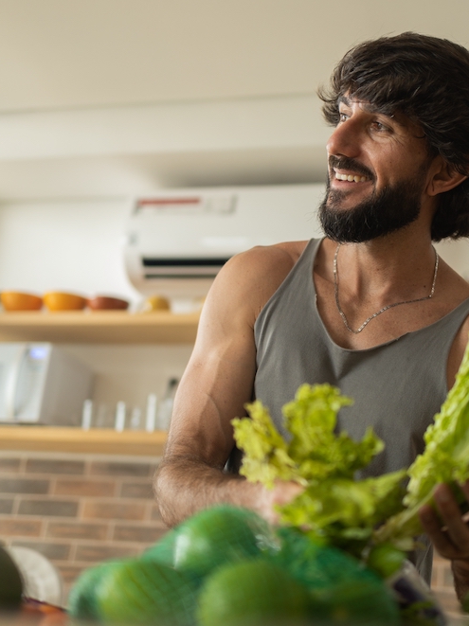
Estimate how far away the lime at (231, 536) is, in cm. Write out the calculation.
Endpoints: (173, 563), (269, 528)
True size ≈ 7.2 cm
Size in pixels = √((269 - 173)² + (563 - 528)²) = 102 px
Focal length ≈ 840 px
Depth = focal length · true size / size in pixels = 840 · 7.2 / 102 = 59.3 cm
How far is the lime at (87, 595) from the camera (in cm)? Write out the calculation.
Endpoints: (102, 562), (88, 622)
True size ≈ 4.2 cm
Size in pixels = √((102 - 88)² + (622 - 562)²) = 62 px
Depth = focal length · true size / size in pixels = 840 · 4.2 / 62 = 56.9 cm
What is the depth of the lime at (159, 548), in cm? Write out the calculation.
Endpoints: (173, 529), (173, 566)
True size ≈ 2.8 cm
Size in pixels = 566 - 529 = 37 px
Depth = focal length · true size / size in pixels = 840 · 2.8 / 37 = 63.6 cm
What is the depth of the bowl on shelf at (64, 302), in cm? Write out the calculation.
Endpoints: (43, 301), (86, 301)
True size ≈ 17.1 cm
Size in pixels = 86 - 43 = 43 px
Depth = focal length · true size / size in pixels = 840 · 17.1 / 43 = 334.0 cm
